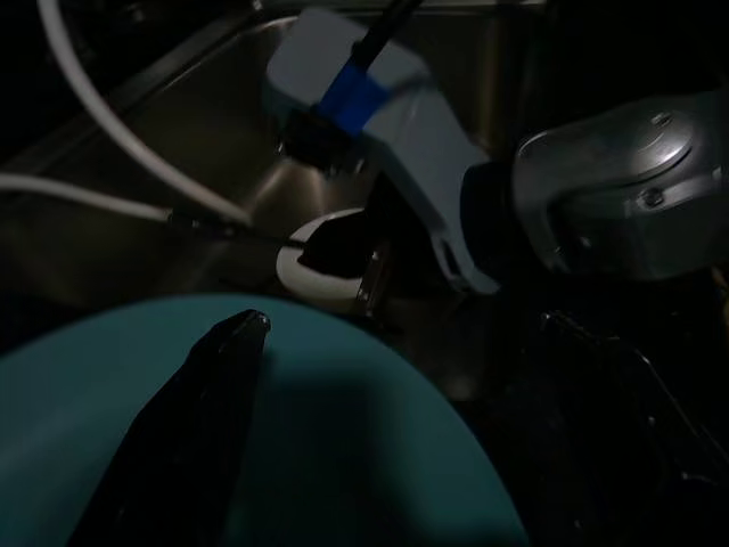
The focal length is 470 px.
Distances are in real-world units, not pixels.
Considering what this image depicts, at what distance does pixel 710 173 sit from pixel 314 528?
0.15 m

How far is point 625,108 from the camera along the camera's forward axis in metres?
0.15

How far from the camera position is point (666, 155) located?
13.2 centimetres

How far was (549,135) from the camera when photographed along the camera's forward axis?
158 millimetres

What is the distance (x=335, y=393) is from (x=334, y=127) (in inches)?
3.24

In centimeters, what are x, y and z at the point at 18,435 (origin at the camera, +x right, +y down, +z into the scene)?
(-11.7, 5.6, 15.1)

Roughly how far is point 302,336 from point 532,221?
88 millimetres

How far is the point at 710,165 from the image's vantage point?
13.0cm

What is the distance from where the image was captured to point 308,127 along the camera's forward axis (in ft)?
0.46

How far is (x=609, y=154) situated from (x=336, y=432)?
4.69 inches

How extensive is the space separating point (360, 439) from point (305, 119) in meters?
0.10

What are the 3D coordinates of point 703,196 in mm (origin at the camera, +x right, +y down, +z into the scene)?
(97, -21, 132)

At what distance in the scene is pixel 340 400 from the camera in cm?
14.4

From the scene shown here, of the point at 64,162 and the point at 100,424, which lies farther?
the point at 64,162

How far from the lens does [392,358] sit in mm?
149

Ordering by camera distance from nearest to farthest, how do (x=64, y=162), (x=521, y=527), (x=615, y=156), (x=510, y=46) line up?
(x=521, y=527), (x=615, y=156), (x=64, y=162), (x=510, y=46)

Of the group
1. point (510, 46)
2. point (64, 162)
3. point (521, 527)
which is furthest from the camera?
point (510, 46)

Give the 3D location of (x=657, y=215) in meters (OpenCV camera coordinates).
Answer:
(0.086, -0.016, 0.136)

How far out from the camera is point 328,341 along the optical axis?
0.16 meters

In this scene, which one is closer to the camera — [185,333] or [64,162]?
[185,333]

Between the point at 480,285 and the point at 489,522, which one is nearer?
the point at 489,522

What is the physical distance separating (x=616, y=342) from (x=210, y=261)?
1.484ft

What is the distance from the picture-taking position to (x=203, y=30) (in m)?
0.49
